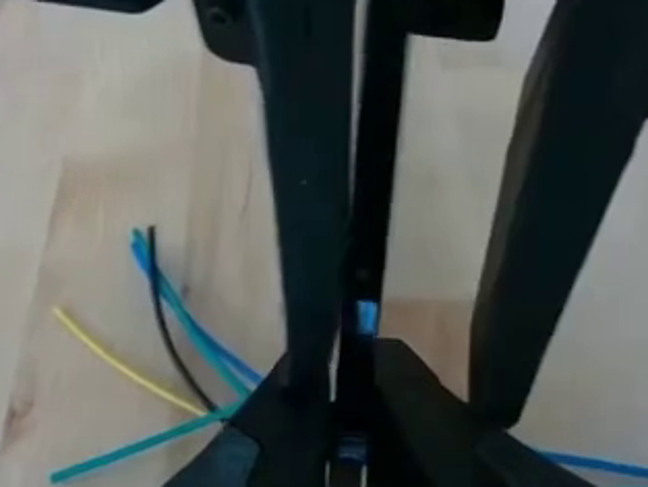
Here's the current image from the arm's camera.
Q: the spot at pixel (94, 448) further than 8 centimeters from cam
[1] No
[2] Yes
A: 2
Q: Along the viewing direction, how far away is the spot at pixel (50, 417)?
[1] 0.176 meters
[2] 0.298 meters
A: 1
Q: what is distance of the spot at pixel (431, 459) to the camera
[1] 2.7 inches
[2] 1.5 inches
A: 1
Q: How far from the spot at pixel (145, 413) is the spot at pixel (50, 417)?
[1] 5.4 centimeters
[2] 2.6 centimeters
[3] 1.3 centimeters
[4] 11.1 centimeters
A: 2
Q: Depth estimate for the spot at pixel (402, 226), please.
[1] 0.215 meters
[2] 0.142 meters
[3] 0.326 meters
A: 1
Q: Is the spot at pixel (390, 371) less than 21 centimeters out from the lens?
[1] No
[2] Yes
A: 2
